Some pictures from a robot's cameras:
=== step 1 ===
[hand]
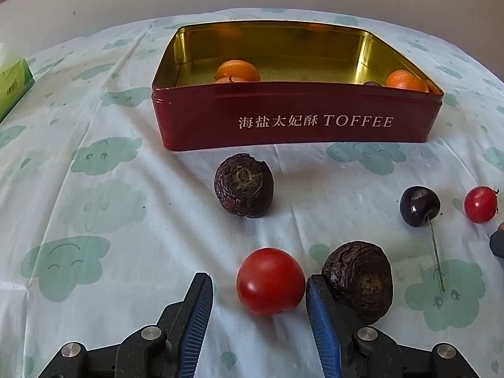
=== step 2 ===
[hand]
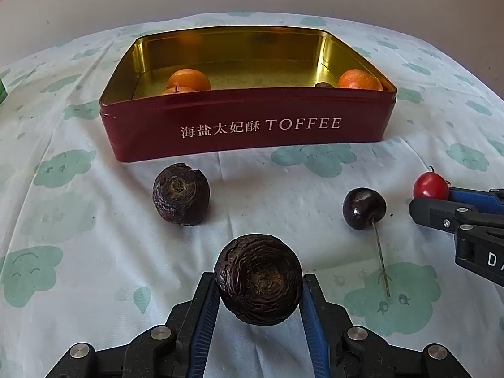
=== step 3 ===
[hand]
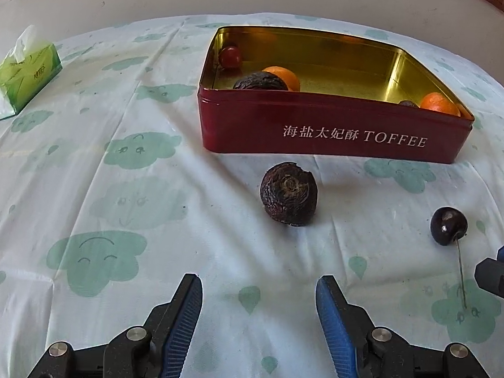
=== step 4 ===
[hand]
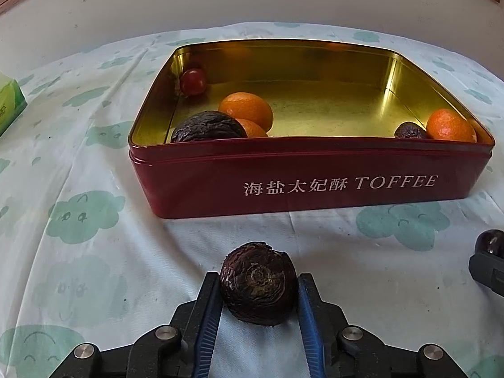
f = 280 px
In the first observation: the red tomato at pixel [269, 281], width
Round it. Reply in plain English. 3 centimeters wide.
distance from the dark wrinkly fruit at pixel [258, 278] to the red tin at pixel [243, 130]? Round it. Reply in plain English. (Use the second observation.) Approximately 12 centimeters.
